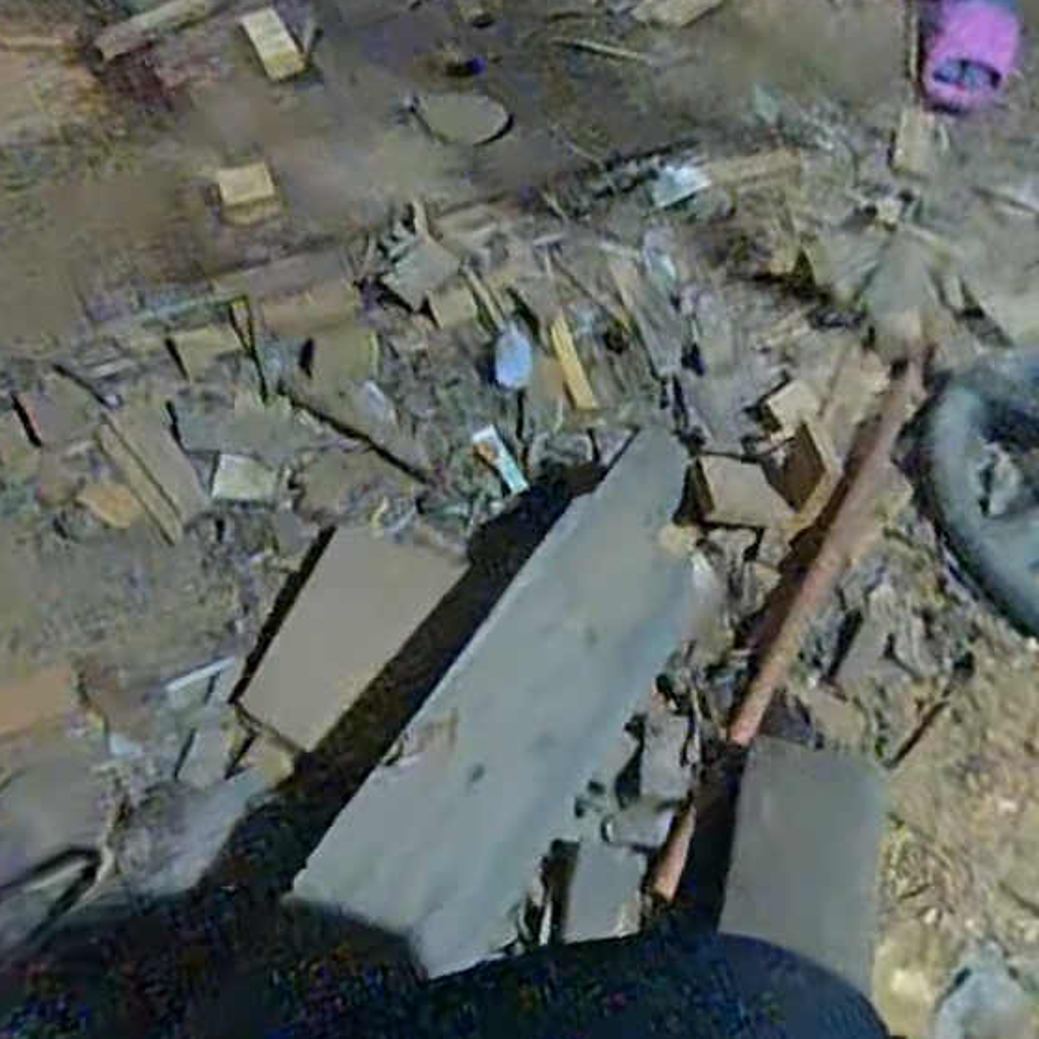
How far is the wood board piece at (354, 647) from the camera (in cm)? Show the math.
Opposite edges: (414, 539), (261, 728)
Actual size: about 19.7 cm
Size in pixels = sqrt((414 - 261)^2 + (728 - 539)^2) = 243 px
Focal length: about 1090 px
Distance from the camera = focal length * actual size / size in pixels = 1090 * 19.7 / 243 = 88.4 cm
